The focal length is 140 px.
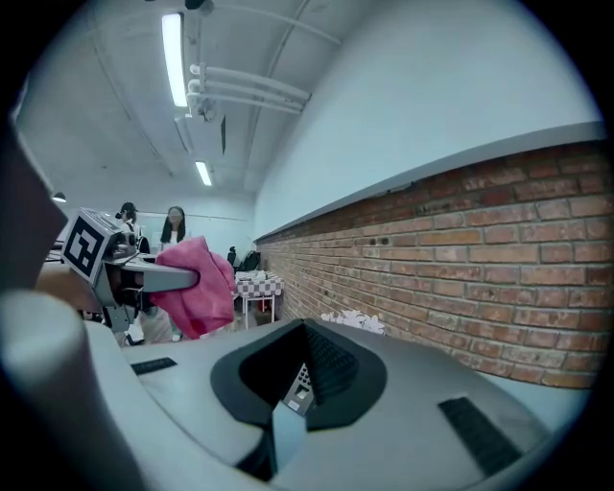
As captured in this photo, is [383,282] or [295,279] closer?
[383,282]

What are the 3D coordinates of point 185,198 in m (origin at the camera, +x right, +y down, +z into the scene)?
(-3.558, -1.341, 3.410)

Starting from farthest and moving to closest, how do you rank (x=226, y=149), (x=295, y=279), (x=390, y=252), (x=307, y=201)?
(x=226, y=149)
(x=295, y=279)
(x=307, y=201)
(x=390, y=252)

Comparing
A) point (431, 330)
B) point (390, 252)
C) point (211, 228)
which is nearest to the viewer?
point (431, 330)

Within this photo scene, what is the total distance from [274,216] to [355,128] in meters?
1.457

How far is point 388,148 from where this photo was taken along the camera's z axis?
441 millimetres

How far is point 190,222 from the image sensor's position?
3.483m

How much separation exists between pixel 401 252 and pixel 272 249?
2047 mm

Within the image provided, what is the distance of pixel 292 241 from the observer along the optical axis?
63.26 inches

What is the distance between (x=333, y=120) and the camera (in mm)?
754

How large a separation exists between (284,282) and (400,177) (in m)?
1.628

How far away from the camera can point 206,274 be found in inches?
6.99

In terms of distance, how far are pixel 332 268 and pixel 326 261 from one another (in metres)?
0.081

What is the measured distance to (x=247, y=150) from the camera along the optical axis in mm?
2420

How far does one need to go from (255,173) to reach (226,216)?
1618mm

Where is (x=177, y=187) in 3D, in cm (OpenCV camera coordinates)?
(-383.7, -170.4, 329.1)

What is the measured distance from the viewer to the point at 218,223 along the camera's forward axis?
12.459 feet

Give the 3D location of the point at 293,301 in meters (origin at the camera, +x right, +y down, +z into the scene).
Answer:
(-0.145, 0.614, 1.483)

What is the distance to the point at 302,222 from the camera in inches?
54.64

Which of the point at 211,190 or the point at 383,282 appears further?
the point at 211,190

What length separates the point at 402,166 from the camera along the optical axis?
0.399 metres

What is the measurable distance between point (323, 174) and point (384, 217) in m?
0.467
